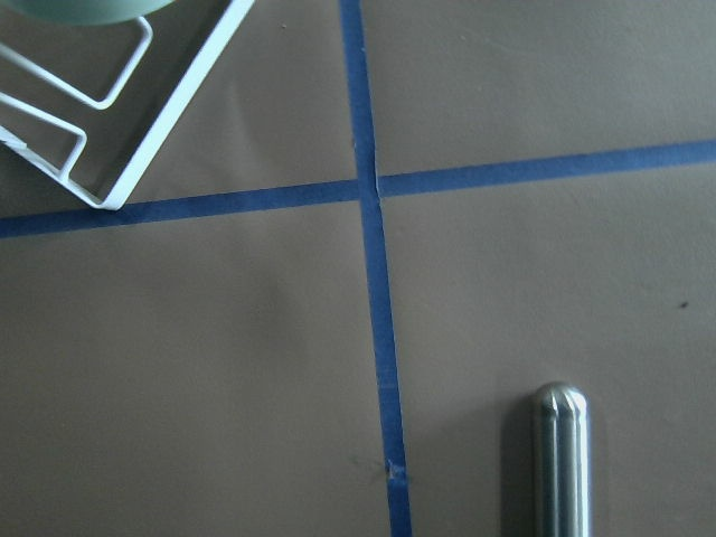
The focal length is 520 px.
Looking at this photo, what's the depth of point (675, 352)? 234mm
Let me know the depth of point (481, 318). 239mm
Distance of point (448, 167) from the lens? 238mm
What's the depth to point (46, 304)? 253mm
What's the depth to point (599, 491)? 237mm
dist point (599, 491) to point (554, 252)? 112mm
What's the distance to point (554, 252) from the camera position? 236mm
